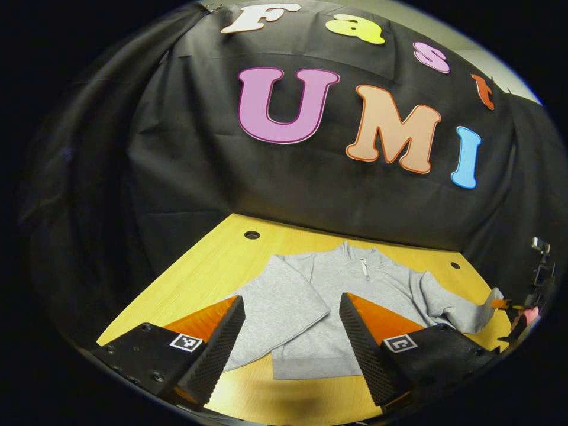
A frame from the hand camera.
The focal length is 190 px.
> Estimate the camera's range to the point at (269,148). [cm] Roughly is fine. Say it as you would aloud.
Fifty-nine centimetres
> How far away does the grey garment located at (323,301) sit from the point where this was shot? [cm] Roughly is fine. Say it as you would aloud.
Thirty-six centimetres
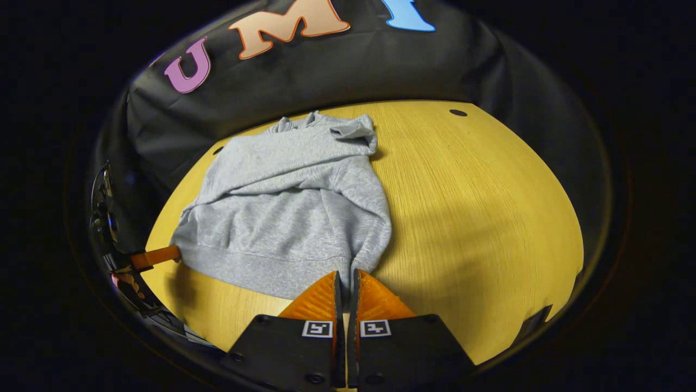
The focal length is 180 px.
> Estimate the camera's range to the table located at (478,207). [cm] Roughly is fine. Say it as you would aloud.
Eighteen centimetres
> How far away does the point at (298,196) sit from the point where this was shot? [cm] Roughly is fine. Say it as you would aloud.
Twenty-three centimetres
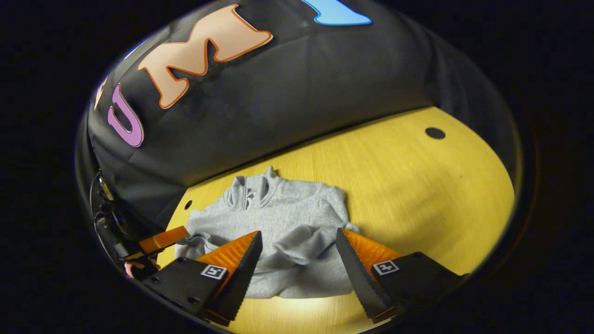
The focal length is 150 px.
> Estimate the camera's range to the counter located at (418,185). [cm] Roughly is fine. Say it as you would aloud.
Nineteen centimetres
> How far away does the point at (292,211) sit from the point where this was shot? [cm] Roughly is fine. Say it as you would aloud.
Twenty-four centimetres
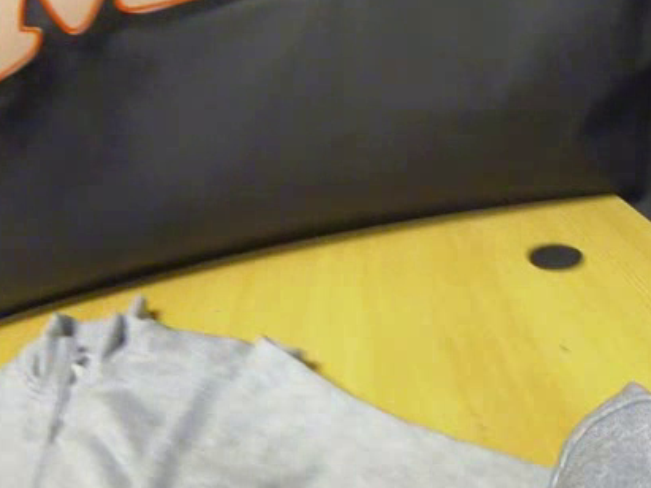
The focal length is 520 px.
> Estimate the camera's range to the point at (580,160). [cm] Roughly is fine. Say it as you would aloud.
Fifty-five centimetres
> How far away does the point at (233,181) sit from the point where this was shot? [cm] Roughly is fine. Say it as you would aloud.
Fifty-five centimetres
